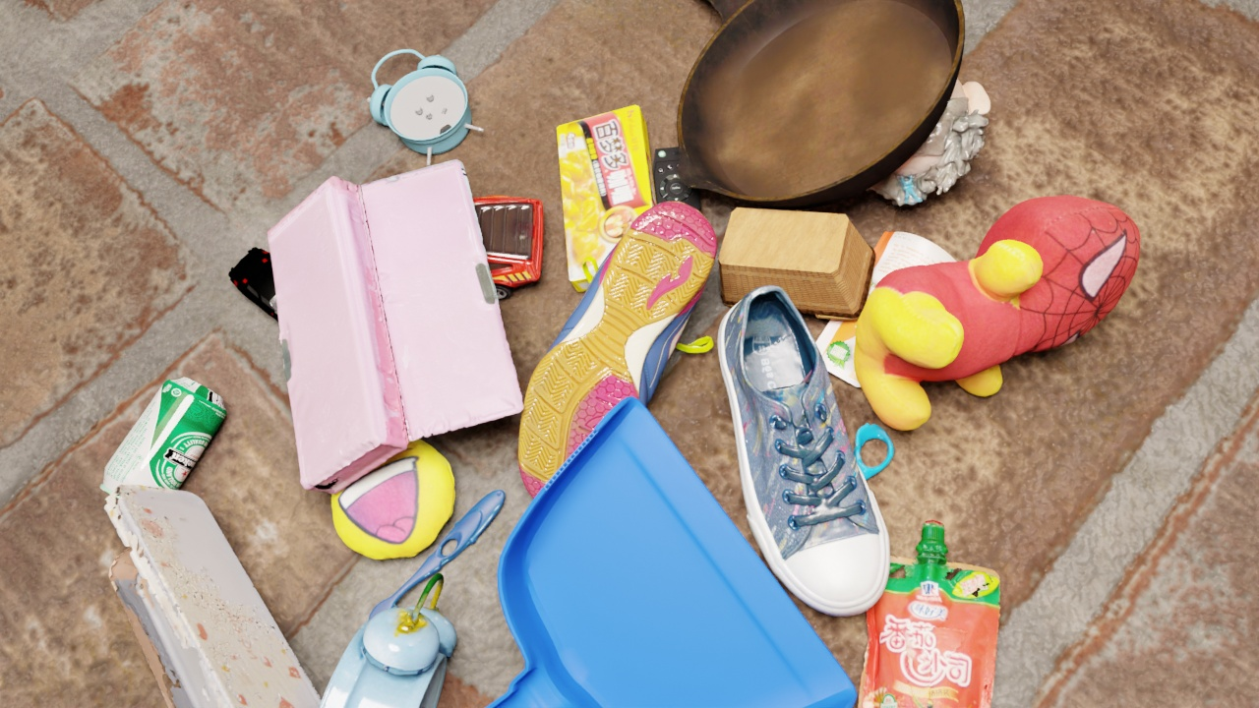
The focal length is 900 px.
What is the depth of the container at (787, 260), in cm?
67.9
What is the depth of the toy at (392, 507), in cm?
67.0
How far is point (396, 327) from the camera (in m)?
0.64
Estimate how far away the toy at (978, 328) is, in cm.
61.8
